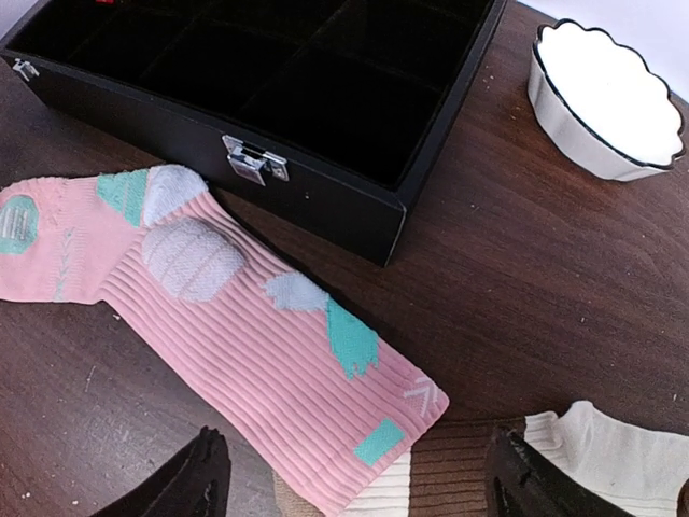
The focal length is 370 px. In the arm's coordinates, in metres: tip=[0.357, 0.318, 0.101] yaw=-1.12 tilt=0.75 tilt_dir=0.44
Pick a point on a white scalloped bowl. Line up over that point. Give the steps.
White scalloped bowl: at (608, 102)
Where the gripper would land: (354, 422)
Gap right in the image ≈ 0.214 m
Gap up in the image ≈ 0.214 m
Image right, in the arm's axes = (cos(yaw), sin(yaw)) = (cos(-1.12), sin(-1.12)) = (0.436, -0.900)
Image up, in the arm's axes = (-sin(yaw), cos(yaw)) = (0.900, 0.436)
Move = gap right · image right + gap up · image up = 0.214 · (0.436, -0.900) + 0.214 · (0.900, 0.436) = (0.286, -0.099) m
New position = tip + move = (0.357, 0.318) + (0.286, -0.099) = (0.643, 0.219) m
Length of the move = √(0.286² + (-0.099)²) = 0.303 m
Already lined up (within 0.02 m)? 0.303 ≥ 0.02, so no
